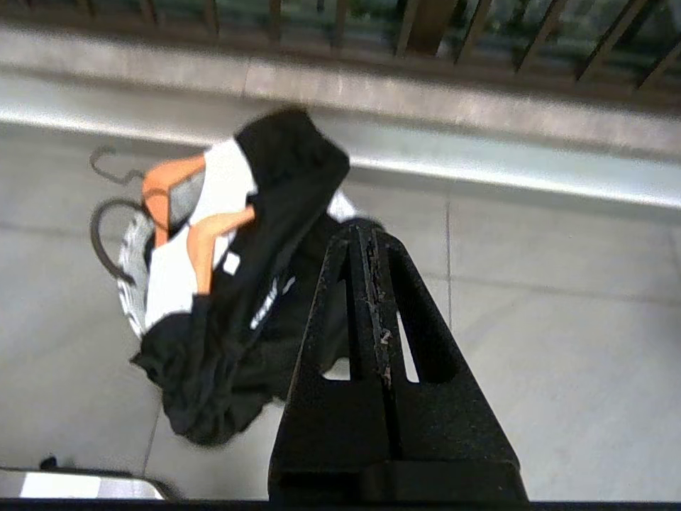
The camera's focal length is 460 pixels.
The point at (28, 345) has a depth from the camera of 93.2 centimetres.
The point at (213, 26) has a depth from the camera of 90.2 centimetres.
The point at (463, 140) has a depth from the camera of 102.9 centimetres.
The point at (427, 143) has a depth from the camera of 105.0 centimetres.
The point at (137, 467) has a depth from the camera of 85.5 centimetres.
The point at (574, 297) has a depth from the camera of 111.8 centimetres.
